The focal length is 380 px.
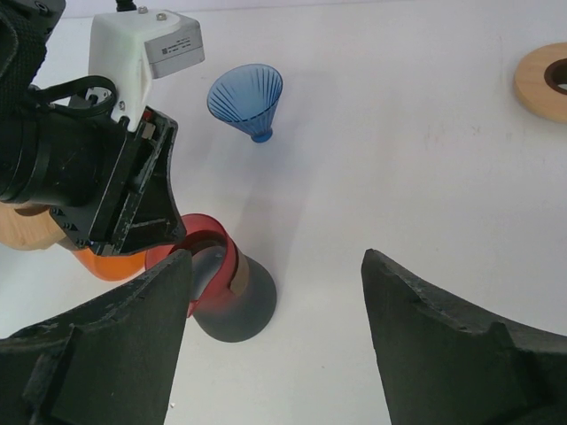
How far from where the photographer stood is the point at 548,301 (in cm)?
34.7

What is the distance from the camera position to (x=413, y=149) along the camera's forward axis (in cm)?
45.9

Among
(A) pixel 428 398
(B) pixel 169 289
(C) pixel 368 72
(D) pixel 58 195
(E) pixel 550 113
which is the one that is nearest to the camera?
(A) pixel 428 398

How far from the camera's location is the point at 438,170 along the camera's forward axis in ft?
1.440

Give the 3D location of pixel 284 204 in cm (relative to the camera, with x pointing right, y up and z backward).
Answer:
(0.2, 1.0, -46.2)

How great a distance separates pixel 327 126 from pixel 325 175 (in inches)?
3.11

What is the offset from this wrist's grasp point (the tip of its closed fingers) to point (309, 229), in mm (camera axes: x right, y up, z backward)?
(32, -3, -288)

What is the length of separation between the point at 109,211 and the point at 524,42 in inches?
21.73

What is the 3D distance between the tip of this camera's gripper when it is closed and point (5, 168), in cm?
14.8

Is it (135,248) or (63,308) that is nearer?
(135,248)

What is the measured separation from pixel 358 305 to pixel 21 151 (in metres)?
0.309

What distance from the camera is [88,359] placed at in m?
0.068

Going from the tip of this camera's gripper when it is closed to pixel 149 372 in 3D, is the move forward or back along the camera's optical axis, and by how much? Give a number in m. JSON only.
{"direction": "back", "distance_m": 0.051}

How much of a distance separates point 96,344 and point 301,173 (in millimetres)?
418

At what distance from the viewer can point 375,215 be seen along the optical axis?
428 millimetres

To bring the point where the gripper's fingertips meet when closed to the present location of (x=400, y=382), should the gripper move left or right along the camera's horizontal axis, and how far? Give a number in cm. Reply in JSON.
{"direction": "right", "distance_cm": 3.4}

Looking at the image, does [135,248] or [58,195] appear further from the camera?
[135,248]

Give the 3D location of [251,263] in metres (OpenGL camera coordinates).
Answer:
(-0.034, -0.054, -0.404)

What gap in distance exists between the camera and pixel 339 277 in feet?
1.320

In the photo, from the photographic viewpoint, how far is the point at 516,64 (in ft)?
1.601

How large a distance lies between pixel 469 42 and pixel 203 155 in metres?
0.398

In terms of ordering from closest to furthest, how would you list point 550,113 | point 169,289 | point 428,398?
point 428,398, point 169,289, point 550,113

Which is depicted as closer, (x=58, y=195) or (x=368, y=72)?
(x=58, y=195)

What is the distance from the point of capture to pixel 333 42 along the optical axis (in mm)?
583

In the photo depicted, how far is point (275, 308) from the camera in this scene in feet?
1.316

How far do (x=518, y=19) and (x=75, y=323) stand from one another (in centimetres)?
64.6

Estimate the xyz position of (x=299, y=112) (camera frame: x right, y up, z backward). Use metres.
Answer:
(0.021, 0.138, -0.529)
